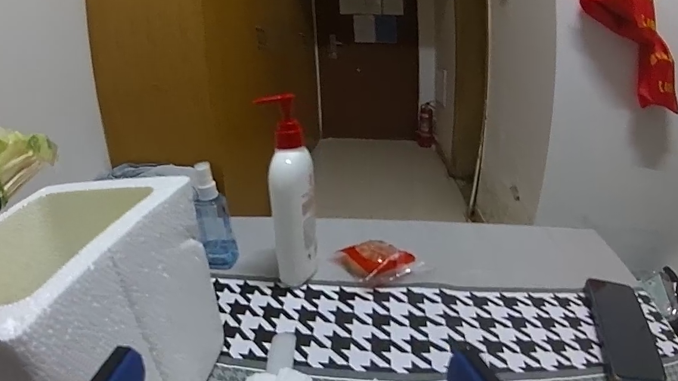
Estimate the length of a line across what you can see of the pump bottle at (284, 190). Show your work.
Real span ≈ 4.6 cm
Opposite edges: (268, 193), (314, 186)
Span in pixels = sqrt((314 - 268)^2 + (193 - 186)^2) = 47 px
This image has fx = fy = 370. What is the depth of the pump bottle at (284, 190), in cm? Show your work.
Distance = focal length * real span / span in pixels = 370 * 4.6 / 47 = 36.2 cm
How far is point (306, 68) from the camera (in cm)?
305.0
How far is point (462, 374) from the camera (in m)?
0.095
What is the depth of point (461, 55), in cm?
219.4
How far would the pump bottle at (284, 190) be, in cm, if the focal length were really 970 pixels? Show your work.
Distance = focal length * real span / span in pixels = 970 * 4.6 / 47 = 94.9 cm
